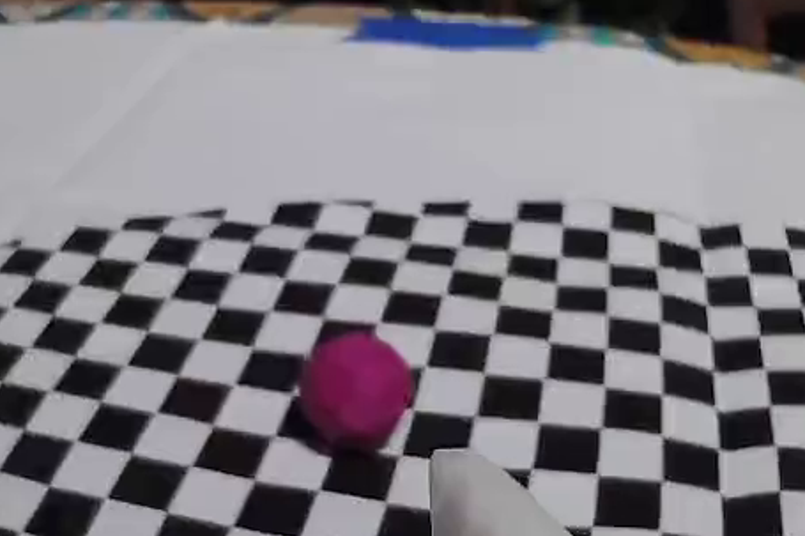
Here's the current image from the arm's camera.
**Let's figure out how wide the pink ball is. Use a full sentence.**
The physical width of the pink ball comes out to 1.3 in.

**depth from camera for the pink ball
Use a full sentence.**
From the lens, the pink ball is about 10.9 in away.

